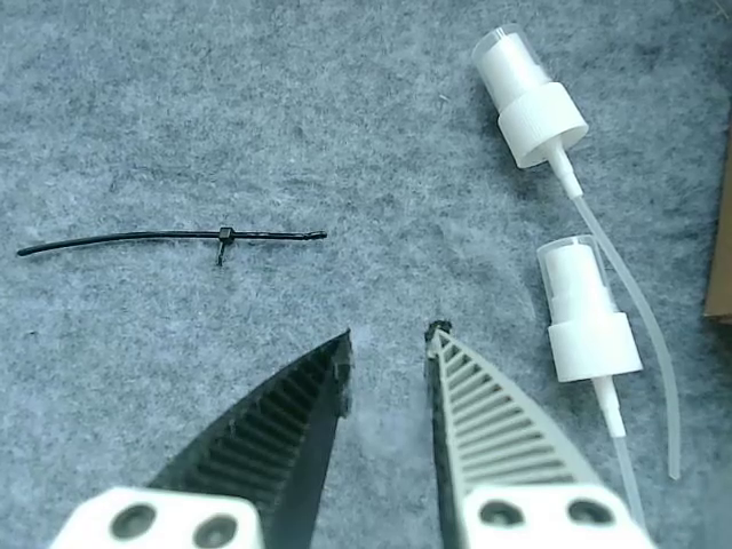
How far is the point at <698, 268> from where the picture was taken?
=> About 6.4 inches.
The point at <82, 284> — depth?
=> About 7.1 inches.
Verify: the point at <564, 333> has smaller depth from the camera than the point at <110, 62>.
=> Yes.
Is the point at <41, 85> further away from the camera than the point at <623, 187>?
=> Yes.
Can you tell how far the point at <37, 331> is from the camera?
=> About 7.1 inches.
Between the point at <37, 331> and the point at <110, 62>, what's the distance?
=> About 4.0 inches.
